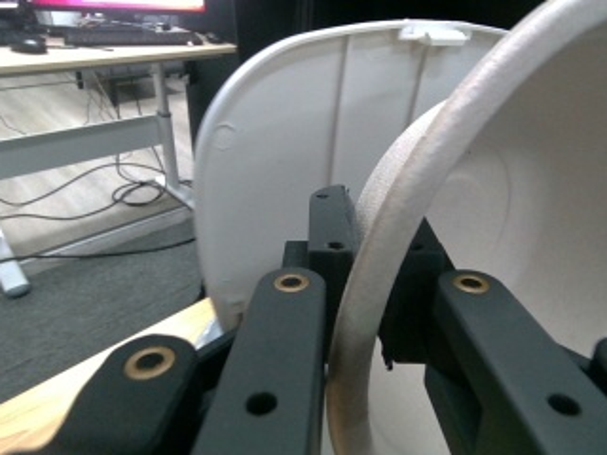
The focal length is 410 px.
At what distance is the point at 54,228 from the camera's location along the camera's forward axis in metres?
1.768

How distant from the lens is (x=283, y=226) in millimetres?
153

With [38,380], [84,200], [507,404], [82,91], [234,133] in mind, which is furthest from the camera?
[82,91]

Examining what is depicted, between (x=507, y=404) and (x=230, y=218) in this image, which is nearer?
(x=507, y=404)

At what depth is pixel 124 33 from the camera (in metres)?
1.467

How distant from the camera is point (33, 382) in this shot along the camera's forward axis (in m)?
1.156

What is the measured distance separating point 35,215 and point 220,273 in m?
2.030

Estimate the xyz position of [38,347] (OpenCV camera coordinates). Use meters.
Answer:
(-0.770, 0.352, 1.250)

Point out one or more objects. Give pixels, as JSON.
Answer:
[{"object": "bowl", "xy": [573, 190]}]

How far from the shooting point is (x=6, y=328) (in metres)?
1.309

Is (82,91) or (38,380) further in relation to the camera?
(82,91)

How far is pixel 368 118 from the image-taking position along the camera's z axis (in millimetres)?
147

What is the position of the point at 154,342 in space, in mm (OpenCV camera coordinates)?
(-22, 17, 64)

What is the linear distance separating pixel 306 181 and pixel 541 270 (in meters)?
0.115

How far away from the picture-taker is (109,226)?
1.798m

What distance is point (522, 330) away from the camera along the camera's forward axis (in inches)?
2.42

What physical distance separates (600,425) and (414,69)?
128mm

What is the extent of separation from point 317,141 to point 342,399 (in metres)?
0.089
